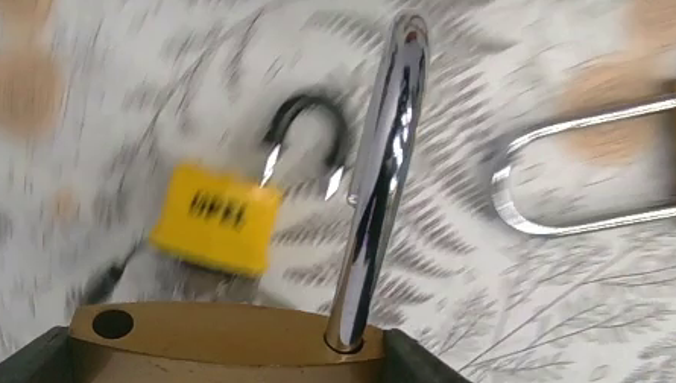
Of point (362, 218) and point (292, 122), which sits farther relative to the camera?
point (292, 122)

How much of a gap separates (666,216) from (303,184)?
0.140 m

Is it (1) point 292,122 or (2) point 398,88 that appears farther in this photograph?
(1) point 292,122

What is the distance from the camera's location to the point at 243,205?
0.815 feet

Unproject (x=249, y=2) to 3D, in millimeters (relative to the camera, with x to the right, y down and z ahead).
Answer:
(-36, -74, 263)

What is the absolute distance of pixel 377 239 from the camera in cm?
12.6

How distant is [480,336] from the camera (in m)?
0.282

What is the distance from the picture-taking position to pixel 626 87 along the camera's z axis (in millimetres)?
268

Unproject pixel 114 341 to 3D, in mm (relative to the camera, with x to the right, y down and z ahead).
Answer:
(-46, 30, 126)

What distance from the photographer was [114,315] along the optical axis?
13.3 centimetres

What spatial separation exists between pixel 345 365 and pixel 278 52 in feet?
0.533

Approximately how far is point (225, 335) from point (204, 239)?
0.117 metres

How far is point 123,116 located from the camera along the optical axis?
0.269 m

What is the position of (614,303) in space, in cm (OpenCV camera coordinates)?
(11.0, 4.6, 28.0)

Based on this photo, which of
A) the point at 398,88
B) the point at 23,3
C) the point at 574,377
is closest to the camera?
the point at 398,88

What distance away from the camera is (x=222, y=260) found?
24.6 centimetres

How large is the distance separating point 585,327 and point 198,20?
201 mm

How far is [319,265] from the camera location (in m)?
0.278

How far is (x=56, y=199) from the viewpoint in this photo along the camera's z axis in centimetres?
27.3

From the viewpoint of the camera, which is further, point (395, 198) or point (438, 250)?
point (438, 250)

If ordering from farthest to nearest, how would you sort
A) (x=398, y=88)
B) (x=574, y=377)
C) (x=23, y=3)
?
(x=574, y=377), (x=23, y=3), (x=398, y=88)

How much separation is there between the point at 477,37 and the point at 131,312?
0.602ft
